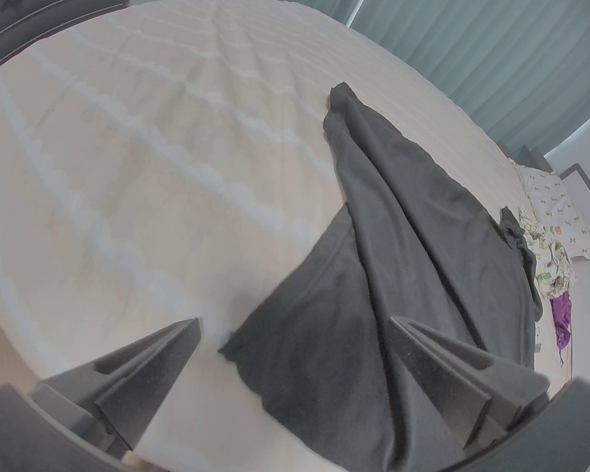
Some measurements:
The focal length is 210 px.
[request] Estimate depth: the surface at (331,190). (in mm) Answer in a sentence.
[reply] That's 169 millimeters.
[request] Estimate how far from the lens the surface at (198,309) is. (in mm) Tell me briefly.
[reply] Roughly 102 millimeters.
[request] Next: the surface at (469,276) or the surface at (358,302), which is closer to the camera? Answer in a sentence.
[reply] The surface at (358,302) is the nearer one.
[request] How much distance lies between the surface at (349,66) and the surface at (198,309), point to point? (in mm) Answer in a sentence.
[reply] They're about 501 millimeters apart.
[request] How far is the surface at (358,302) away from the surface at (422,126)? (in mm) Tell me briefly.
[reply] Around 404 millimeters.
[request] Give me the range from the camera to the surface at (422,126). (in mm) Tell me briefly.
[reply] 344 millimeters from the camera.
[request] How far is the surface at (349,66) from me, looking through this camera? (in mm) Answer in a sentence.
[reply] I'd say 348 millimeters.
